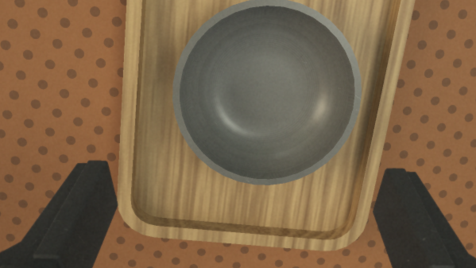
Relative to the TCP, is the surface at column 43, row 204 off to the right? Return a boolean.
False
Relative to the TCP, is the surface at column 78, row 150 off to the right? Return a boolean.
False
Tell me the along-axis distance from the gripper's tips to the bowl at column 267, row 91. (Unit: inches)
3 in
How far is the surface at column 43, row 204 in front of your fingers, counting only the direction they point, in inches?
2 in
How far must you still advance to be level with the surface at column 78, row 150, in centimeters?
7 cm
